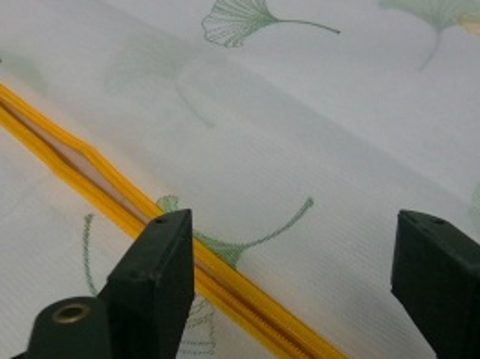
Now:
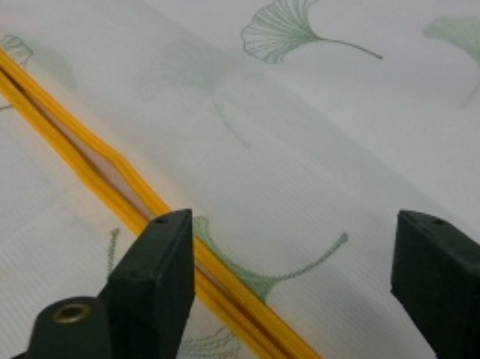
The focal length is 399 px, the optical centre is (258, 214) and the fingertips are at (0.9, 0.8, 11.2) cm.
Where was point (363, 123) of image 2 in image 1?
[325, 95]
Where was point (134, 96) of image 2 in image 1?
[101, 91]
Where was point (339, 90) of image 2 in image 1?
[300, 66]
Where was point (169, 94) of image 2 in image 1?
[134, 86]
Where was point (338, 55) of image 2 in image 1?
[297, 34]
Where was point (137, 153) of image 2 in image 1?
[107, 143]
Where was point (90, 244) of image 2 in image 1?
[66, 231]
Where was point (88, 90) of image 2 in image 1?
[57, 90]
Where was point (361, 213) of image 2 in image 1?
[327, 178]
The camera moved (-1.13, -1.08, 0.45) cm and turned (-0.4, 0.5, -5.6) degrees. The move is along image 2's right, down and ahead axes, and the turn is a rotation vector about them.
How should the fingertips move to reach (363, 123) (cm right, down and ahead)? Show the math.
Match in image 1: (325, 95)
Lens distortion: small
Without the rotation = (325, 95) rotated by (0.4, -0.5, 5.6) degrees = (333, 99)
Disparity in x = 333 - 363 = -30 px
Pixels from centre = 333 - 258 = 75 px
Depth = (focal length * move right - pixels from centre * move ahead) / disparity = (399 * (-1.13) - 75 * 0.45) / (-30) = (-450.87 - 33.75) / (-30) = -484.62 / (-30) = 16.2 cm
Right of the camera = (x - centre x) * depth / focal length = (363 - 258) * 16.2 / 399 = 4.3 cm
Down from the camera = (y - centre y) * depth / focal length = (123 - 214) * 16.2 / 399 = -3.7 cm
Offset = (right, down, depth) - fingertips = (4.3, -3.7, 16.2) - (0.9, 0.8, 11.2) = (3.4, -4.5, 5.0) cm
If I closed now, would that point be between the fingertips? no
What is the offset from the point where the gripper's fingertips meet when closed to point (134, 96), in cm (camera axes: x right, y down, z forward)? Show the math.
Match in image 1: (101, 91)
Lens distortion: small
Without the rotation = (101, 91) rotated by (0.4, -0.5, 5.6) degrees = (110, 73)
Disparity in x = 110 - 134 = -24 px
Pixels from centre = 110 - 258 = -148 px
Depth = (focal length * move right - pixels from centre * move ahead) / disparity = (399 * (-1.13) - (-148) * 0.45) / (-24) = (-450.87 - (-66.6)) / (-24) = -384.27 / (-24) = 16.0 cm
Right of the camera = (x - centre x) * depth / focal length = (134 - 258) * 16.0 / 399 = -5.0 cm
Down from the camera = (y - centre y) * depth / focal length = (96 - 214) * 16.0 / 399 = -4.7 cm
Offset = (right, down, depth) - fingertips = (-5.0, -4.7, 16.0) - (0.9, 0.8, 11.2) = (-5.9, -5.5, 4.8) cm
If I closed now, would that point be between the fingertips? no
